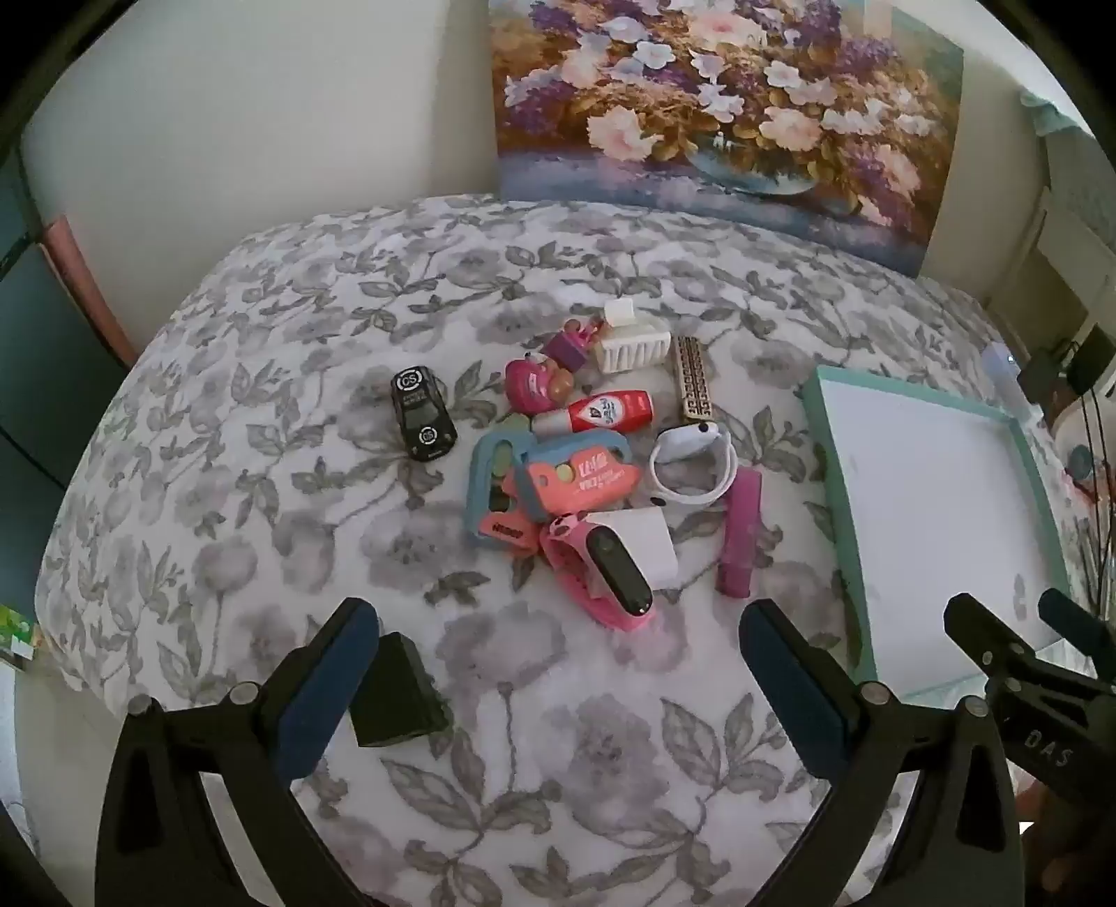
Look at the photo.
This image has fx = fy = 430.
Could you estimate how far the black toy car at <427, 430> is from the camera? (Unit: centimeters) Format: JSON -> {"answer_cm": 26.2}
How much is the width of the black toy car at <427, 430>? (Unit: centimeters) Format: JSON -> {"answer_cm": 3.1}
